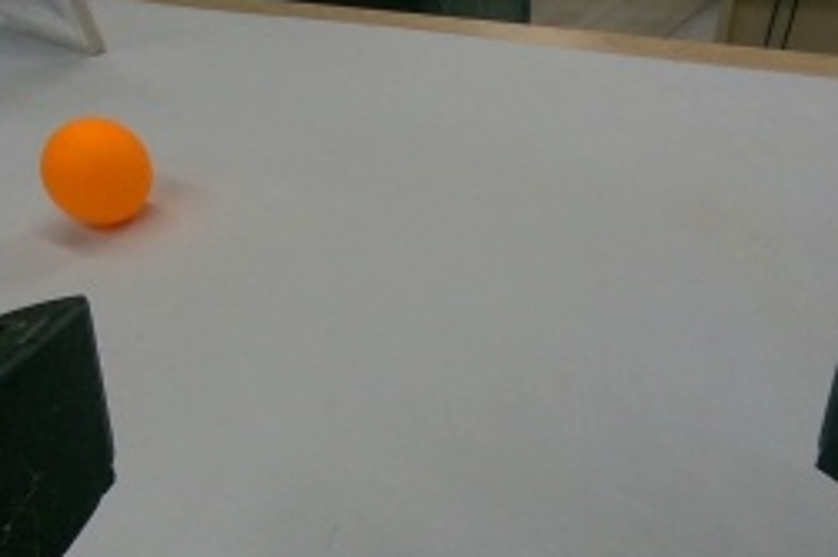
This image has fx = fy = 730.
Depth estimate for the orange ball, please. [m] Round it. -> roughly 0.27 m
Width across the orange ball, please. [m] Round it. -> roughly 0.04 m
